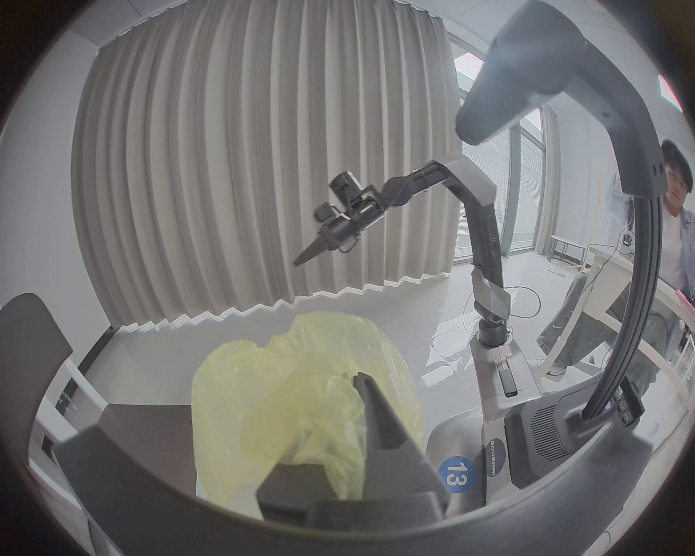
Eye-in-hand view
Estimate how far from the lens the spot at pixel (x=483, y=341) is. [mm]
The range from the camera to the spot at pixel (x=483, y=341) is 458 millimetres.
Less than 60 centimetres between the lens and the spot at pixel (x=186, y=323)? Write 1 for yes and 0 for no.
0
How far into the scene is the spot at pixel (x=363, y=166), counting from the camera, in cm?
The camera is separated from the spot at pixel (x=363, y=166) by 121.6 centimetres.
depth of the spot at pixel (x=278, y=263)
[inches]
The camera is separated from the spot at pixel (x=278, y=263) by 52.7 inches.
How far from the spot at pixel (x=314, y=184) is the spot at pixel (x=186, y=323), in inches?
Measured point to point, the spot at pixel (x=186, y=323) and the spot at pixel (x=314, y=184) are 59.8 inches apart.
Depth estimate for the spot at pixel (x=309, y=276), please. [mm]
Looking through the camera, the spot at pixel (x=309, y=276) is about 1489 millimetres away.
